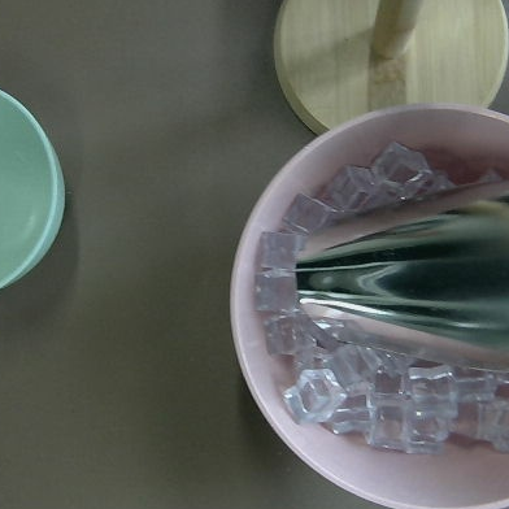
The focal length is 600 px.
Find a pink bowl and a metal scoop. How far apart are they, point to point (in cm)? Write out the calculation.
Pink bowl: at (465, 140), depth ≈ 31.8 cm
Metal scoop: at (491, 274), depth ≈ 27.8 cm
Offset in the image plane ≈ 7.0 cm
Depth offset = 31.8 - 27.8 = 4.0 cm
Straight-line distance = √(offset in the image plane² + depth offset²) = √(7.0² + 4.0²) = 8.1 cm
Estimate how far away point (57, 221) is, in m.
0.372
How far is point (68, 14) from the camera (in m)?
0.421
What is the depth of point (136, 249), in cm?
40.6
